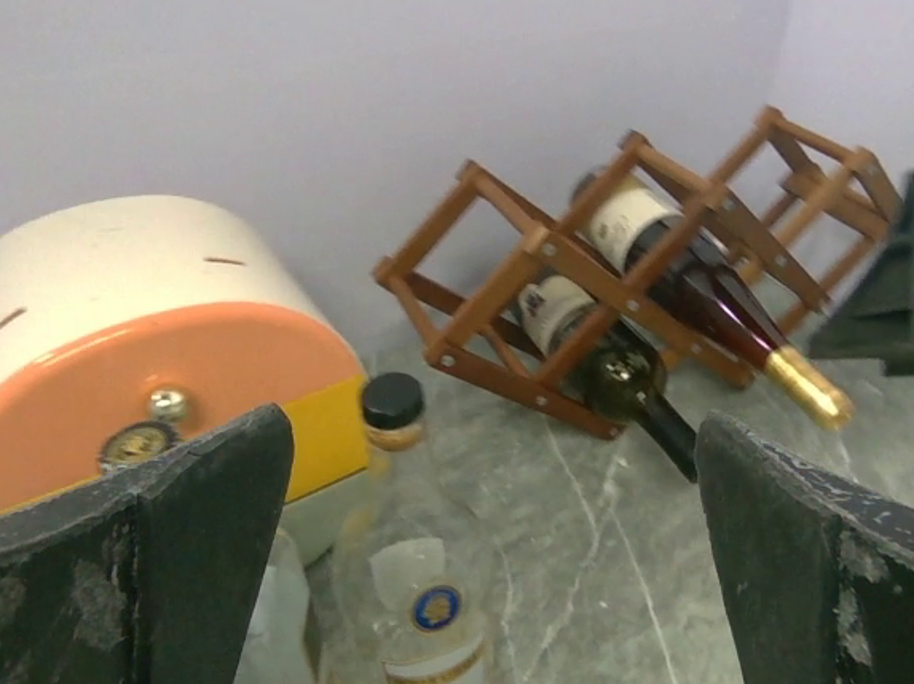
Query: With a depth crop keeping only points farther than some threshold, which of the bottle at [618, 380] or the black cap at [393, 393] could be kept while the other is removed?
Result: the bottle
Query: A list of the two items meant to run from right to left was accidentally written left to right. Which item heads that mistaken list, the black cap at [393, 393] or the bottle at [618, 380]?
Result: the black cap
Query: If a pointer moved straight across the picture from right to left, would it pass the black cap at [393, 393] before the bottle at [618, 380]?
Result: no
Query: Would the black cap at [393, 393] need a longer hook than the bottle at [618, 380] to pull it in to the camera?
Result: no
